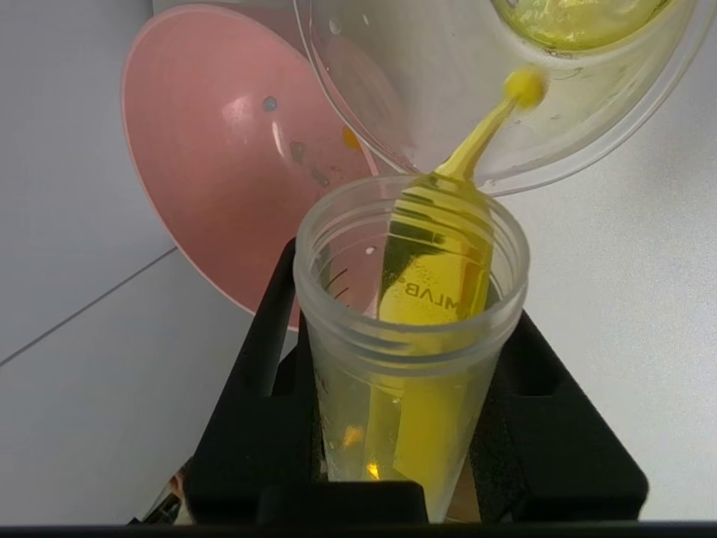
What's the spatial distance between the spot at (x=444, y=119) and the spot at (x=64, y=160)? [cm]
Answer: about 22.1 centimeters
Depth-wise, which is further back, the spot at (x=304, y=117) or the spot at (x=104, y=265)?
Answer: the spot at (x=104, y=265)
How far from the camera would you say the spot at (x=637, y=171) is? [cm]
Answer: about 19.7 centimeters
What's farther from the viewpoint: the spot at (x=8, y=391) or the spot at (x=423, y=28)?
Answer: the spot at (x=8, y=391)
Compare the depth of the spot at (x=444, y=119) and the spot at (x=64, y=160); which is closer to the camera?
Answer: the spot at (x=444, y=119)
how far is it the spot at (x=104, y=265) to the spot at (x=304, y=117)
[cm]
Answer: about 20.4 centimeters
